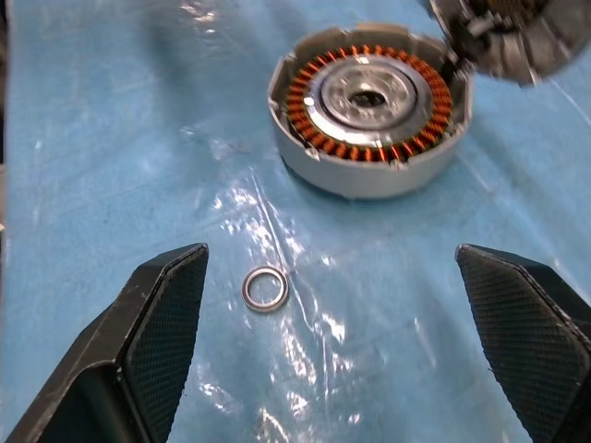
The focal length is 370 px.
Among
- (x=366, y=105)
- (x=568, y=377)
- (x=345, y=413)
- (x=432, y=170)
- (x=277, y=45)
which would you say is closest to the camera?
(x=568, y=377)

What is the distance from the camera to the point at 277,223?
0.570 ft

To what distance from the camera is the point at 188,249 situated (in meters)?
0.09

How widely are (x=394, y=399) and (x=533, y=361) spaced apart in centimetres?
7.7

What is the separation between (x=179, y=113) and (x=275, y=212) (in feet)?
0.30

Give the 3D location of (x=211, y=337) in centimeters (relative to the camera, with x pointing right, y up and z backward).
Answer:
(-3.3, -4.8, -15.0)

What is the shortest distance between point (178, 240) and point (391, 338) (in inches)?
4.11

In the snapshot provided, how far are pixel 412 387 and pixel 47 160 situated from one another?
0.22 meters

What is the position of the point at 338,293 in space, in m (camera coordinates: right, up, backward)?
(0.020, -0.030, -0.155)

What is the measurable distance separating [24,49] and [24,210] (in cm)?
14.7

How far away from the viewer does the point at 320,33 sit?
0.19m

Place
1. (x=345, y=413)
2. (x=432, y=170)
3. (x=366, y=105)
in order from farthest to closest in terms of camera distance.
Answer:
(x=366, y=105)
(x=432, y=170)
(x=345, y=413)

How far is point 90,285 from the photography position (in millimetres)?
165

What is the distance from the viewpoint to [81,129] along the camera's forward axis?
214 mm

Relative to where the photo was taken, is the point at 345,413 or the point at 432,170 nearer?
the point at 345,413

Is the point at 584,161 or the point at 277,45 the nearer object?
the point at 584,161

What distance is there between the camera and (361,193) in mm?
161

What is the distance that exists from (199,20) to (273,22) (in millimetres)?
54

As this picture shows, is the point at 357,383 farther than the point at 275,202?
No

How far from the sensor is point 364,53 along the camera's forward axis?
188 millimetres

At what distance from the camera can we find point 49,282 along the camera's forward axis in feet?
0.55

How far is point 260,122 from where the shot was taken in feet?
0.68

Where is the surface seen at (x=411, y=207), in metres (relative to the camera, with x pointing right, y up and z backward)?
(0.057, 0.007, -0.172)
